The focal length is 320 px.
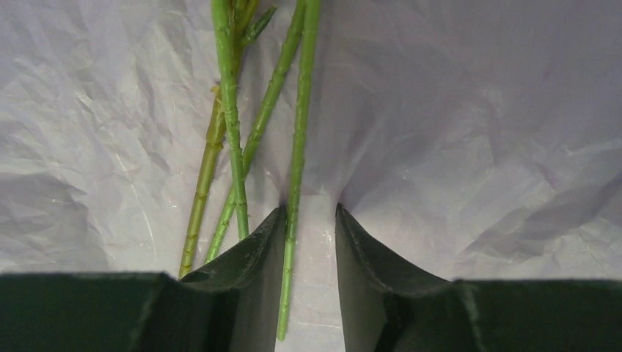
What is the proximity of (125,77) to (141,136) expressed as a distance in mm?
24

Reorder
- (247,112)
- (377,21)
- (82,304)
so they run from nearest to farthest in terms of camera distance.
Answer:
(82,304) < (377,21) < (247,112)

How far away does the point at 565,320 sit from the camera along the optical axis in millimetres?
30

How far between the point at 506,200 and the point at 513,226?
1.4 cm

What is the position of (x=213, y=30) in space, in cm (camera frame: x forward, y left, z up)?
(10.7, 3.4, 5.0)

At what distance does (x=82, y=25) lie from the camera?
10.7cm

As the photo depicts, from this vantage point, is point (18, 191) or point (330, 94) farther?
point (18, 191)

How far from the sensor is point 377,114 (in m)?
0.119

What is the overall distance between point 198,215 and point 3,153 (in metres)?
0.081

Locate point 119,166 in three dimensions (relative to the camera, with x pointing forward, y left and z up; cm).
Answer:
(13.7, 8.5, 0.4)

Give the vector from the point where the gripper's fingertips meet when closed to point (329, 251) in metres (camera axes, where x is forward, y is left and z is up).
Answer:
(0.008, -0.010, -0.021)

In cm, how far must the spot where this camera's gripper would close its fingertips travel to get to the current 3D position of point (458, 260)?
7.5

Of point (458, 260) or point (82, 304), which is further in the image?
point (458, 260)

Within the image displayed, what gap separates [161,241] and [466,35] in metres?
0.160

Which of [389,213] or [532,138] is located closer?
[532,138]

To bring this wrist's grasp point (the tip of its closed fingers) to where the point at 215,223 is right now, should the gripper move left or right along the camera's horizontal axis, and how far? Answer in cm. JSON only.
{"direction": "left", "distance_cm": 4.6}

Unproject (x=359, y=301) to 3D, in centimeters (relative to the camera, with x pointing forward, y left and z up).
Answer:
(7.0, -1.0, -2.8)

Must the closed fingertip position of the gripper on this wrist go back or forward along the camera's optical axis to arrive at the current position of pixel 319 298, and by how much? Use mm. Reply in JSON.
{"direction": "forward", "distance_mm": 27}

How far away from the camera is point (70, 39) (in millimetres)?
109

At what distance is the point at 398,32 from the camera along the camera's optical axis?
0.104m

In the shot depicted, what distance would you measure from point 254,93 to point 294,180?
0.132 ft

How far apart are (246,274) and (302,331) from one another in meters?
0.140

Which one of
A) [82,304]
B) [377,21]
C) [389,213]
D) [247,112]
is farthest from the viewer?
[389,213]

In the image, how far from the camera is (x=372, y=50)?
0.351 feet

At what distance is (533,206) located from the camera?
0.415ft

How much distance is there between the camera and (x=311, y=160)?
0.432 feet

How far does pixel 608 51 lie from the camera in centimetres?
9.7
